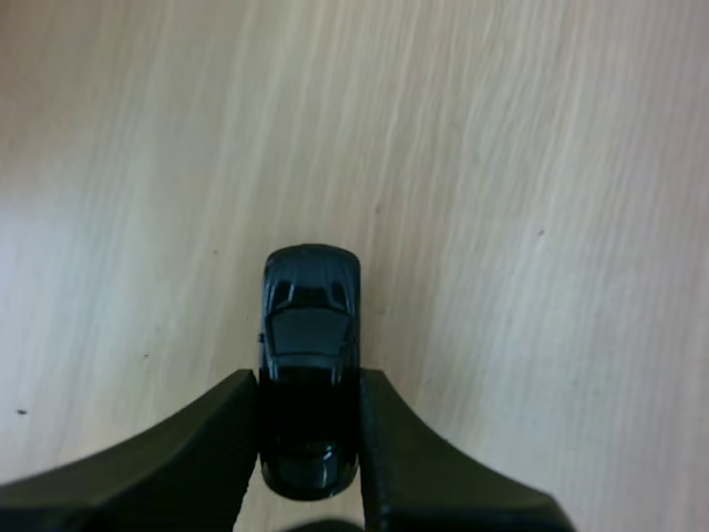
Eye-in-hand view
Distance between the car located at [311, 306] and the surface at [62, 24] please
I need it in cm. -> I get 12.9 centimeters.
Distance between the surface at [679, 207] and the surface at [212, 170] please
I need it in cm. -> I get 15.2 centimeters.
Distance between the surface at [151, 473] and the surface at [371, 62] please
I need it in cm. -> I get 13.0 centimeters.
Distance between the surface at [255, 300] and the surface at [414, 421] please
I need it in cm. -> I get 7.1 centimeters.
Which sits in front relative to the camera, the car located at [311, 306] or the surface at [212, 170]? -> The car located at [311, 306] is nearer the lens.
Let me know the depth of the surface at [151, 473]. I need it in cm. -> Around 6.2 centimeters.
